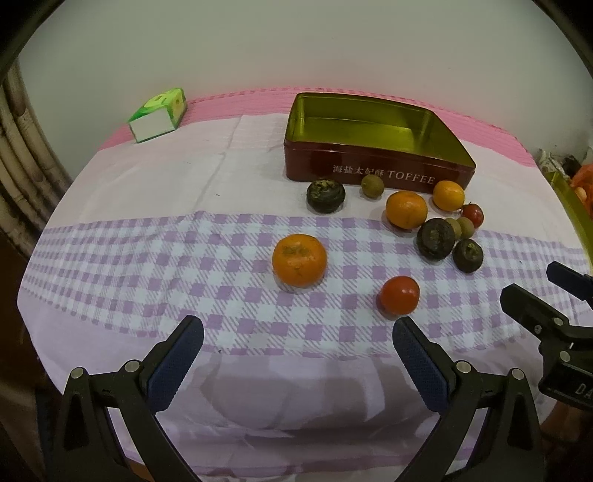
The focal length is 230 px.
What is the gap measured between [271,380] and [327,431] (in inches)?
2.19

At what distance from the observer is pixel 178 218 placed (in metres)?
0.23

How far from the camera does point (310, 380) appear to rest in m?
0.14

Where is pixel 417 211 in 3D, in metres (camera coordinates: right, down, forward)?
(0.109, -0.035, 0.184)

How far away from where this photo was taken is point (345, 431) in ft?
0.39

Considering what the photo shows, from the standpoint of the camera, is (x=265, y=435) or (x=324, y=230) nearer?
(x=265, y=435)

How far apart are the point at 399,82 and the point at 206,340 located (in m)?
0.61

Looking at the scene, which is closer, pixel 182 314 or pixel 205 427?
pixel 205 427

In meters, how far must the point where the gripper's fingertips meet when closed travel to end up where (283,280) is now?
0.04

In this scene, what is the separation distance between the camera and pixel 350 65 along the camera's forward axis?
37.6 cm

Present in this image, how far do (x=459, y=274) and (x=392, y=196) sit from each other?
0.10m

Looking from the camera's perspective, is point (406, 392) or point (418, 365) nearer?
point (418, 365)

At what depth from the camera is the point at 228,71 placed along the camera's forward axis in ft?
1.30

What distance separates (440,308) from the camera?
0.540ft

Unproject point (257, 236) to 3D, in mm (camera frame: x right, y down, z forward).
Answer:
(-36, -13, 209)

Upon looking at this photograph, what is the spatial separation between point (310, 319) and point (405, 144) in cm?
29.9

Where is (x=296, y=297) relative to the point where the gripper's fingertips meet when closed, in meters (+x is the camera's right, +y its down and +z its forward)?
(0.000, 0.003, 0.047)

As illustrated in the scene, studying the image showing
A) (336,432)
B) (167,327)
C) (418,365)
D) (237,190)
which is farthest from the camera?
(237,190)

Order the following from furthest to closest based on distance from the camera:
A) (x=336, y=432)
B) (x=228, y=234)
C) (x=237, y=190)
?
1. (x=237, y=190)
2. (x=228, y=234)
3. (x=336, y=432)

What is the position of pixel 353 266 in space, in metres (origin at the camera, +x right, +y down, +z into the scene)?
(0.048, 0.013, 0.191)

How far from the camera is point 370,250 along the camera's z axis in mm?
198

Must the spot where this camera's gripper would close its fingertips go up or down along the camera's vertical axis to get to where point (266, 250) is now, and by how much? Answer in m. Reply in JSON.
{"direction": "up", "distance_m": 0.035}

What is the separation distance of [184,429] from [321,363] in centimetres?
12.2

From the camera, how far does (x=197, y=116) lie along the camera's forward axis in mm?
388

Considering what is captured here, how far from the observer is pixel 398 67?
356 mm

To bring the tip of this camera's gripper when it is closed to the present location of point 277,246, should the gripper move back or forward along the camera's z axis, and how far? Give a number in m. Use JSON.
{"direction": "forward", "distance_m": 0.041}
